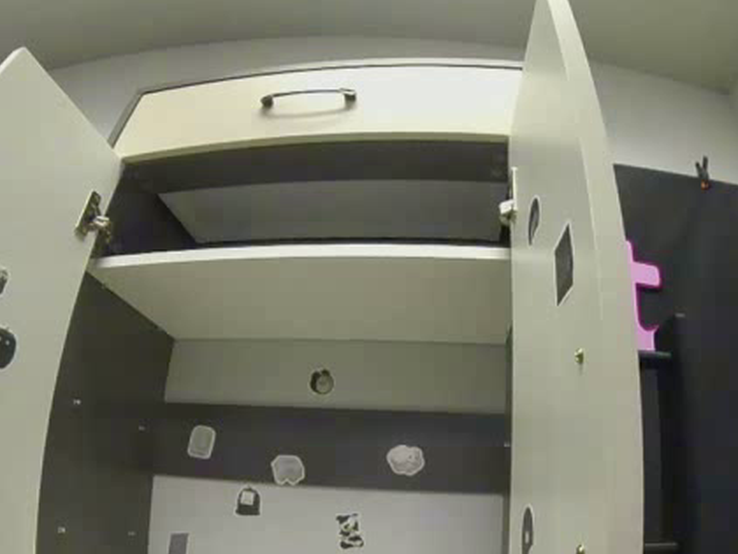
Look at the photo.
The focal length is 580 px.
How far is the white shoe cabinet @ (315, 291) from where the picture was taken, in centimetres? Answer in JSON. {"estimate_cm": 70.2}
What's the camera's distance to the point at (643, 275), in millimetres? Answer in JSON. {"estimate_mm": 1007}
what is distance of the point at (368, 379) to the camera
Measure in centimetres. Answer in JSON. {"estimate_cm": 80.9}
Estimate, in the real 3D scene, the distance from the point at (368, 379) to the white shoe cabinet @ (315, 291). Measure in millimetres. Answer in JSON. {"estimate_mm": 195}
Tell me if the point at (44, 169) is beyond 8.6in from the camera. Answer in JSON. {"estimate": true}
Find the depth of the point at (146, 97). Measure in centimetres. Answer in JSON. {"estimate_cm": 75.6}
